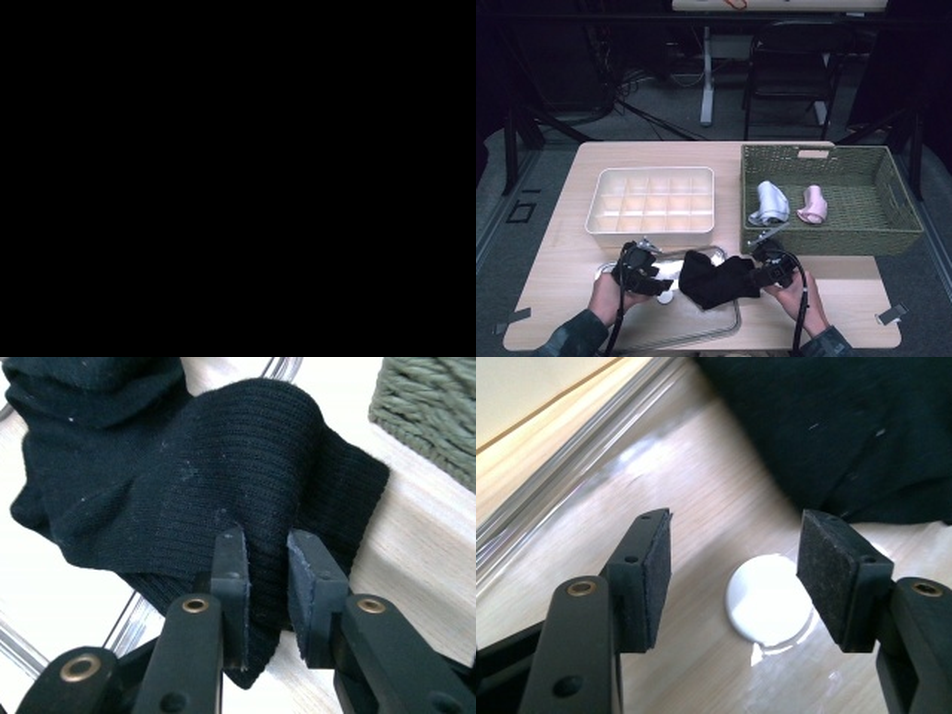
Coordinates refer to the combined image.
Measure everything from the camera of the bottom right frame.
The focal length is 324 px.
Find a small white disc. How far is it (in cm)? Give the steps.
Pixel: (769, 598)
Endpoints: (748, 561), (787, 650)
Apparent span = √((787 - 748)² + (650 - 561)²) = 97 px
Real span ≈ 4.1 cm
Distance = focal length × real span / apparent span = 324 × 4.1 / 97 = 13.7 cm
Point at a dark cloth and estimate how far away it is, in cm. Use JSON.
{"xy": [860, 430], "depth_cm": 14.0}
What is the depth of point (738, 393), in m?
0.141
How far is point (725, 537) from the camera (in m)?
0.139
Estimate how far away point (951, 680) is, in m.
0.047
